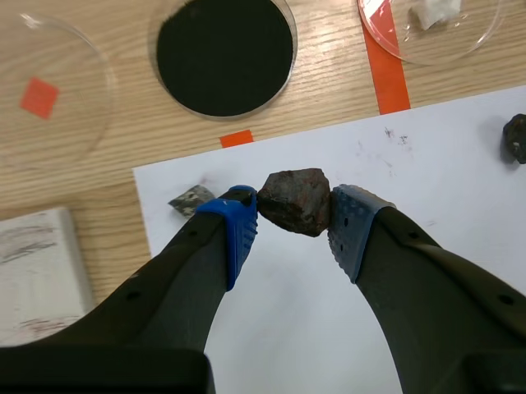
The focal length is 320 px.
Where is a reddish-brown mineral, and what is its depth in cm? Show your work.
Position in the image: (296, 201)
Edge pixels: (257, 202), (329, 202)
Apparent span = 329 - 257 = 72 px
Actual span ≈ 3.2 cm
Depth = focal length · actual span / apparent span = 320 · 3.2 / 72 = 14.2 cm
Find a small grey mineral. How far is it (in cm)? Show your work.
Position in the image: (193, 199)
Edge pixels: (176, 211), (206, 188)
Apparent span = √((206 - 176)² + (211 - 188)²) = 38 px
Actual span ≈ 2.3 cm
Depth = focal length · actual span / apparent span = 320 · 2.3 / 38 = 19.4 cm
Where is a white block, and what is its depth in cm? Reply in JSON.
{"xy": [37, 275], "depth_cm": 19.0}
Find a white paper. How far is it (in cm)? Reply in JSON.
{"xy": [427, 206], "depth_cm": 20.6}
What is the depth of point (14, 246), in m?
0.189
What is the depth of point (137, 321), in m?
0.069
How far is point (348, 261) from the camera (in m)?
0.132
